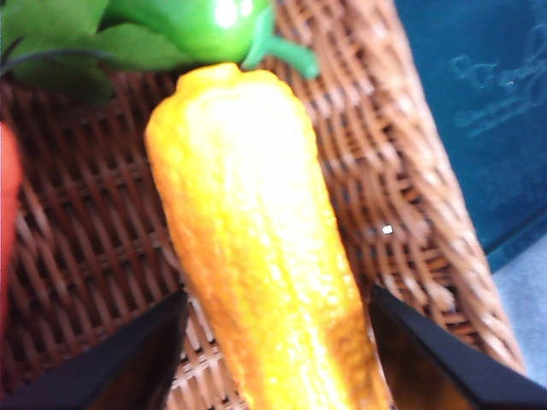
Question: In top-left-origin pixel coordinates, is the y of the orange-yellow corn minus the y of the green pepper near (x=205, y=20) positive or negative?
Answer: positive

Question: One statement says the brown wicker basket near (x=402, y=197) is right of the image centre; another says it is left. Which should be accepted, the second or the first?
Answer: the first

Question: Which has less clearance from the photo's bottom edge, the orange-yellow corn or the green pepper near (x=205, y=20)?
Answer: the orange-yellow corn

Question: Gust hitting the brown wicker basket near (x=402, y=197) on its outward-facing side: would it move left or right in the photo?
Answer: left

